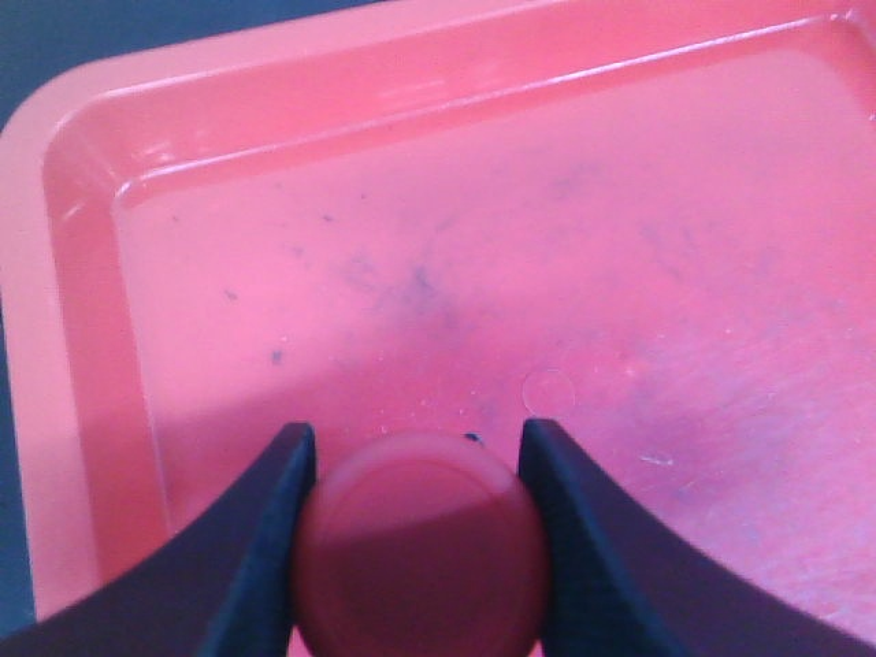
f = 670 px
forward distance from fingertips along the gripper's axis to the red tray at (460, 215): 12.8 cm
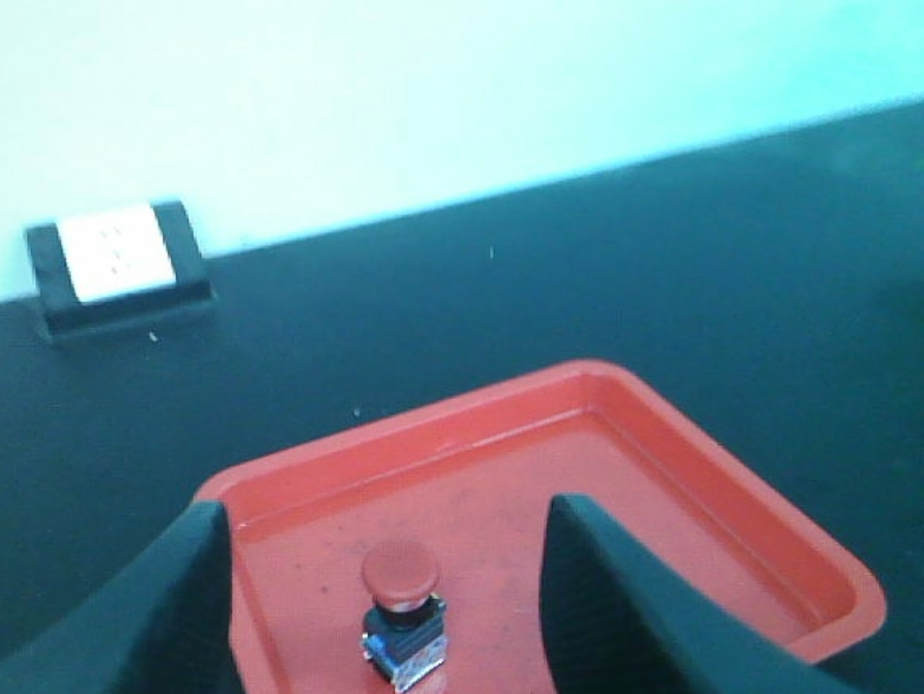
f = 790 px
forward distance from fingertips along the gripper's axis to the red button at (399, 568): 22.1 cm
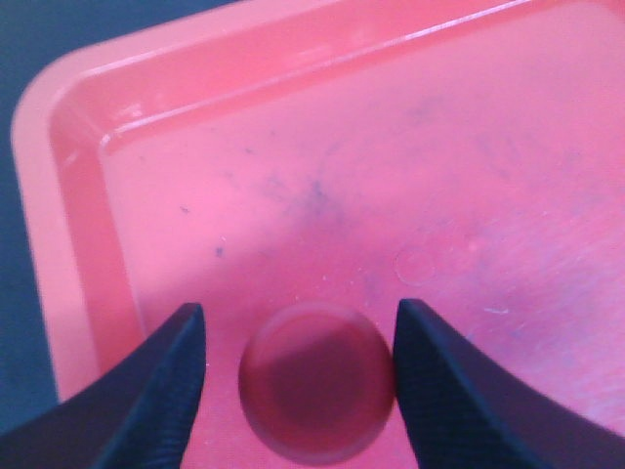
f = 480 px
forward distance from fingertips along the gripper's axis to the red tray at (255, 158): 12.5 cm
